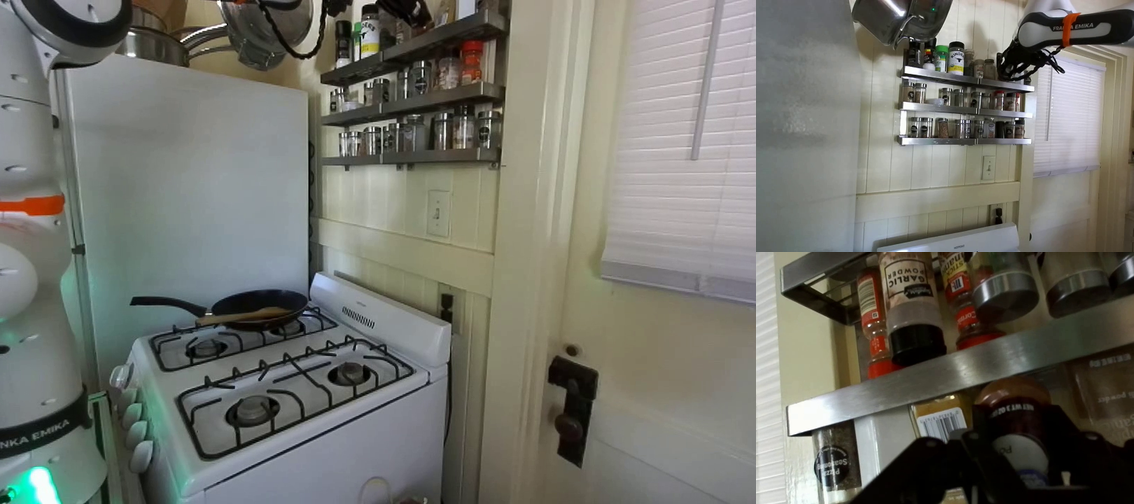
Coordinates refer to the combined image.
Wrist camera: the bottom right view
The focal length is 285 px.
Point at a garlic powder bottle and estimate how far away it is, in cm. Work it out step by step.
Position in the image: (912, 302)
Edge pixels: (886, 310), (937, 301)
Size in pixels = √((937 - 886)² + (310 - 301)²) = 52 px
True size ≈ 4.0 cm
Distance from the camera = focal length · true size / size in pixels = 285 · 4.0 / 52 = 21.9 cm
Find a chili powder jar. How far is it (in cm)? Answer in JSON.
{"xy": [1115, 399], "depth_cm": 15.6}
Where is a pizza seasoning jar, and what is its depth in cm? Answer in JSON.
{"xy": [837, 465], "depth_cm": 22.4}
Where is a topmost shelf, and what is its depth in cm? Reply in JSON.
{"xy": [952, 372], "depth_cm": 17.8}
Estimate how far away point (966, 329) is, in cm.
23.1
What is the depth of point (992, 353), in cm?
16.9
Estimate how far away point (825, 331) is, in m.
0.314
